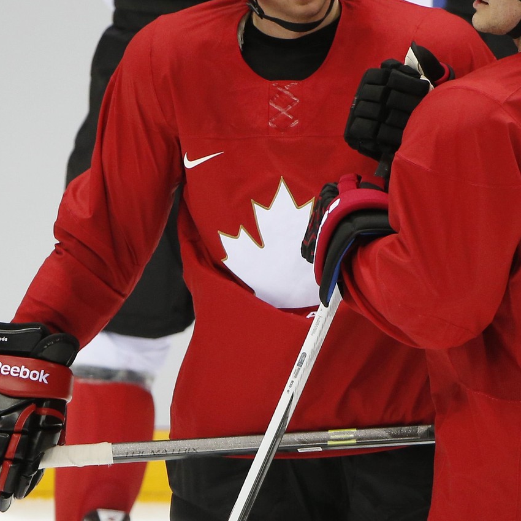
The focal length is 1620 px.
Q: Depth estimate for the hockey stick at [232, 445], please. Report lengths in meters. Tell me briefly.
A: Around 2.68 m.
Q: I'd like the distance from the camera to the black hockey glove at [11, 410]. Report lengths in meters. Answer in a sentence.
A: That's 2.70 m.
